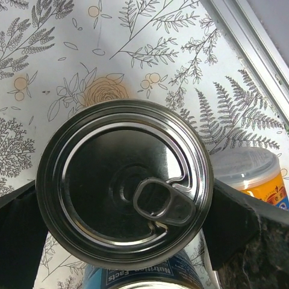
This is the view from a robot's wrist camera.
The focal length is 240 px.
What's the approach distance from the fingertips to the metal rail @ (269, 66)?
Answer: Still 5.4 inches.
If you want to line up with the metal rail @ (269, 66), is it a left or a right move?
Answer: Right, that's it.
